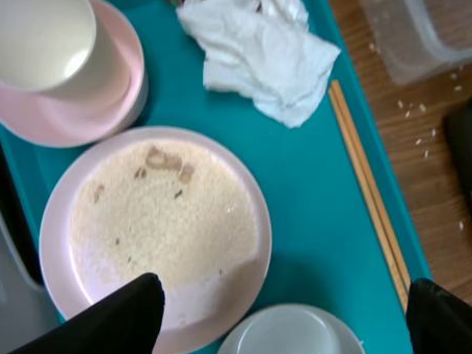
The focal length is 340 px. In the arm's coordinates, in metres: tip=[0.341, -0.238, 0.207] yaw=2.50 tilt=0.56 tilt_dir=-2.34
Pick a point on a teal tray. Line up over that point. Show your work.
Teal tray: pixel (329, 274)
Where the gripper would land: (266, 235)
Gap right in the picture ≈ 0.057 m
Gap up in the picture ≈ -0.036 m
Picture right, in the arm's axes = (cos(yaw), sin(yaw)) = (cos(2.50), sin(2.50)) = (-0.801, 0.598)
Picture up, in the arm's axes = (-sin(yaw), cos(yaw)) = (-0.598, -0.801)
Move = gap right × picture right + gap up × picture up = 0.057 × (-0.801, 0.598) + (-0.036) × (-0.598, -0.801) = (-0.024, 0.063) m
Goal = tip + move = (0.341, -0.238) + (-0.024, 0.063) = (0.317, -0.175) m
Length of the move = √((-0.024)² + 0.063²) = 0.067 m
Lined up before the move (within 0.02 m)? 0.067 ≥ 0.02, so no
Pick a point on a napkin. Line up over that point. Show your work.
Napkin: pixel (268, 62)
Where the gripper would land: (266, 235)
Gap right in the picture ≈ -0.001 m
Gap up in the picture ≈ 0.142 m
Picture right, in the arm's axes = (cos(yaw), sin(yaw)) = (cos(2.50), sin(2.50)) = (-0.801, 0.598)
Picture up, in the arm's axes = (-sin(yaw), cos(yaw)) = (-0.598, -0.801)
Move = gap right × picture right + gap up × picture up = -0.001 × (-0.801, 0.598) + 0.142 × (-0.598, -0.801) = (-0.084, -0.114) m
Goal = tip + move = (0.341, -0.238) + (-0.084, -0.114) = (0.257, -0.352) m
Length of the move = √((-0.084)² + (-0.114)²) = 0.142 m
Lined up before the move (within 0.02 m)? 0.142 ≥ 0.02, so no
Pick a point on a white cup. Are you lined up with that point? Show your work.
White cup: pixel (44, 48)
Where the gripper would land: (266, 235)
Gap right in the picture ≈ -0.149 m
Gap up in the picture ≈ 0.124 m
Picture right, in the arm's axes = (cos(yaw), sin(yaw)) = (cos(2.50), sin(2.50)) = (-0.801, 0.598)
Picture up, in the arm's axes = (-sin(yaw), cos(yaw)) = (-0.598, -0.801)
Move = gap right × picture right + gap up × picture up = -0.149 × (-0.801, 0.598) + 0.124 × (-0.598, -0.801) = (0.045, -0.188) m
Goal = tip + move = (0.341, -0.238) + (0.045, -0.188) = (0.386, -0.426) m
Length of the move = √(0.045² + (-0.188)²) = 0.193 m
Lined up (within 0.02 m)? 0.193 ≥ 0.02, so no
